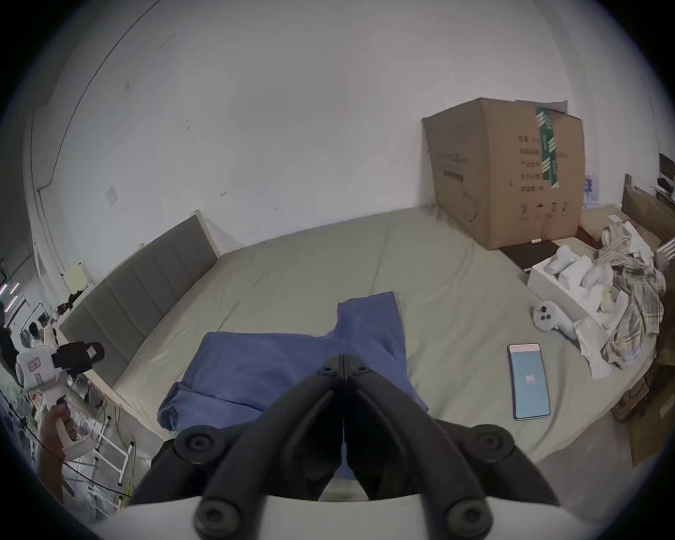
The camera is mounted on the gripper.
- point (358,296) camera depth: 57.2 cm.
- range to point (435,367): 33.8 cm.
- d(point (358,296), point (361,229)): 51.2 cm.
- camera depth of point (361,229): 100.0 cm.
